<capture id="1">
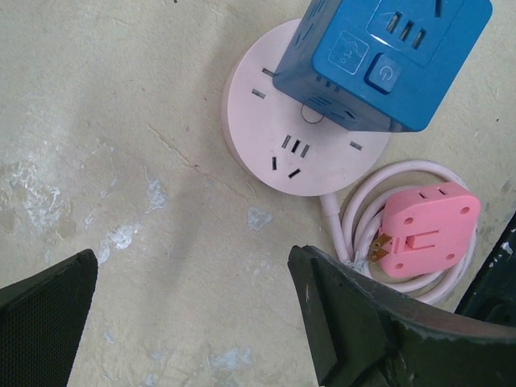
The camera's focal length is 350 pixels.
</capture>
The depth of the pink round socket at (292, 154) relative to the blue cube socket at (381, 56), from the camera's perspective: farther.
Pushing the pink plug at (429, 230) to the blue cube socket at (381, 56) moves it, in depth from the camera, closer
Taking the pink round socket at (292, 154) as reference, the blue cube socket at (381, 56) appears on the right side in the photo.
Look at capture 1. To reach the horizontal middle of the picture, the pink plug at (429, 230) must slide left.
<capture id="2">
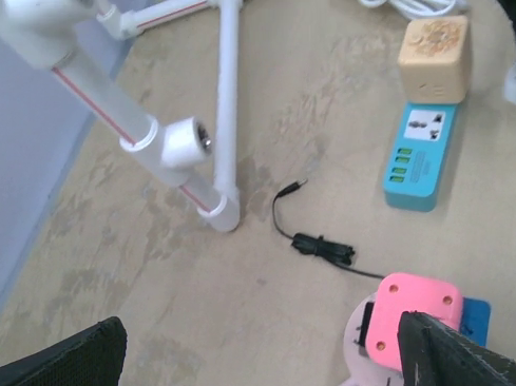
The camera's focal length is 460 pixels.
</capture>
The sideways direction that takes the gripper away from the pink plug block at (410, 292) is left.
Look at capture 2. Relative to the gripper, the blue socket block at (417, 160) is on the right.
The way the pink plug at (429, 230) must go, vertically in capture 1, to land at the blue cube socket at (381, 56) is up.
